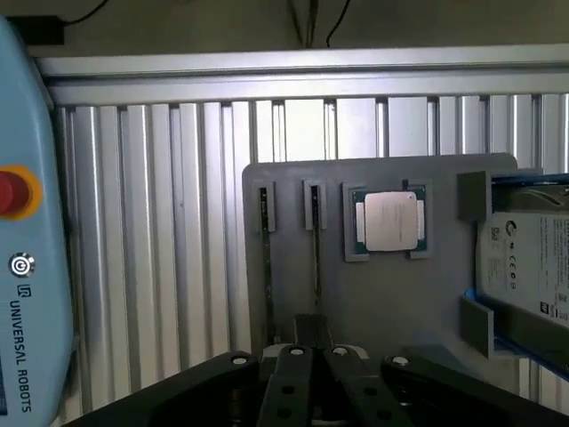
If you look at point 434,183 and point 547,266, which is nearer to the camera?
point 547,266

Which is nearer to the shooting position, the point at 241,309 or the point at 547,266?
the point at 547,266

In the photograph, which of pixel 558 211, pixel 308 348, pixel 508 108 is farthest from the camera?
pixel 508 108

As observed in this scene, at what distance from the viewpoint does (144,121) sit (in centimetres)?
26.9

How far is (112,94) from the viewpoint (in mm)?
267

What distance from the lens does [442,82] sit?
26.7 centimetres

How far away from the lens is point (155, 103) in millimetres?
269

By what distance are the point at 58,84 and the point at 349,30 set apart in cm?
99.3

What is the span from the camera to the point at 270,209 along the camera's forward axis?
241mm

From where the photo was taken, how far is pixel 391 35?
1063mm

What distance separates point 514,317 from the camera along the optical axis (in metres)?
0.22

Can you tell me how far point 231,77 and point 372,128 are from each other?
11.5cm

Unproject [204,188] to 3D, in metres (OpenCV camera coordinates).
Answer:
(-0.062, -0.023, 0.272)

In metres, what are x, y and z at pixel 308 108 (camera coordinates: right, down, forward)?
(0.019, -0.083, 0.268)

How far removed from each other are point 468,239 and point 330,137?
0.13 m

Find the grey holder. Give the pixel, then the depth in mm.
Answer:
[292,268], 264 mm

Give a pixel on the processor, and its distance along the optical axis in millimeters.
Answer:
[388, 221], 250 millimeters

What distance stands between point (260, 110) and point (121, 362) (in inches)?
8.93

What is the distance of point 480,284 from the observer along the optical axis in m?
0.25
